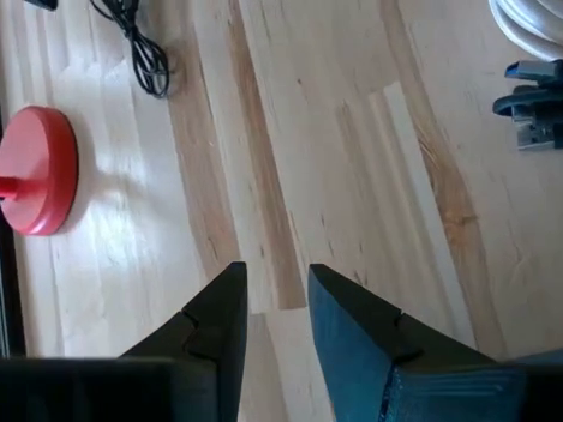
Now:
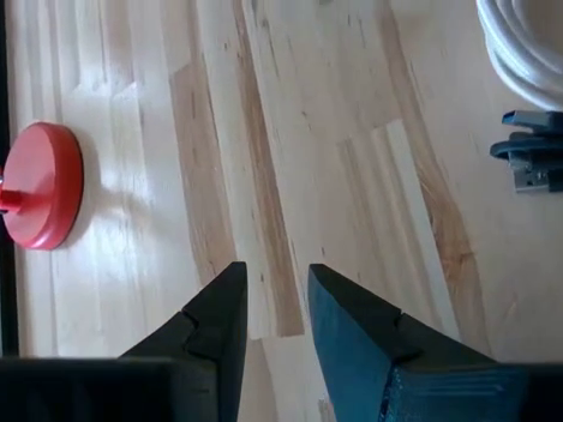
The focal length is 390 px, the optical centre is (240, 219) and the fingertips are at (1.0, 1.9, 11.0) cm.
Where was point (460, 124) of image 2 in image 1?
[460, 81]
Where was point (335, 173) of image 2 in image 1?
[332, 140]
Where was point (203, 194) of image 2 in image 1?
[199, 171]
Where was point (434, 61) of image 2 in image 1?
[432, 18]
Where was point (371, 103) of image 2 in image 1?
[368, 67]
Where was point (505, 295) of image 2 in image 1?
[510, 257]
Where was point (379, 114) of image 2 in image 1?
[377, 78]
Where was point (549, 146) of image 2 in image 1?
[553, 98]
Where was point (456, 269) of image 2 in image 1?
[459, 232]
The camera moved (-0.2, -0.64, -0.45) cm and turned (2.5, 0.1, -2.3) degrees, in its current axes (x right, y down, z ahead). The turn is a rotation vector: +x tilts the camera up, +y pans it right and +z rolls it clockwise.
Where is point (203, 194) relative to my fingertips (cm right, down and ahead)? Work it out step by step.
Match in image 1: (199, 171)
Lens distortion: small
With the camera's turn undone = (199, 171) rotated by (-2.5, -0.1, 2.3) degrees = (200, 187)
Shift in y = 187 − 194 = -7 px, too small to triangulate
Depth by eye ≈ 32.2 cm
Right of the camera = (x − centre x) × depth / focal length = (203 − 240) × 32.2 / 390 = -3.1 cm
Down from the camera = (y − centre y) × depth / focal length = (194 − 219) × 32.2 / 390 = -2.1 cm
From the fingertips = (right, down, depth) − fingertips = (-3.1, -2.1, 32.2) − (1.0, 1.9, 11.0) = (-4.1, -4.0, 21.2) cm
If I closed now, would that point be between the fingertips? no
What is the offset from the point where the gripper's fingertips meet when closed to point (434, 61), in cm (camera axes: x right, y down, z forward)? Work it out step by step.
Match in image 1: (432, 18)
Lens distortion: small
With the camera's turn undone = (432, 18) rotated by (-2.5, -0.1, 2.3) degrees = (435, 47)
Shift in y = 47 − 61 = -14 px
Pixels from centre = 47 − 219 = -172 px
Depth = (focal length × move down − pixels from centre × move ahead) / shift = (390 × (-0.64) − (-172) × (-0.45)) / (-14) = (-249.6 − 77.4) / (-14) = -327 / (-14) = 23.4 cm
Right of the camera ≈ 11.8 cm
Down from the camera ≈ -9.6 cm
From the fingertips = (right, down, depth) − fingertips = (11.8, -9.6, 23.4) − (1.0, 1.9, 11.0) = (10.8, -11.5, 12.4) cm
If I closed now, would that point be between the fingertips? no
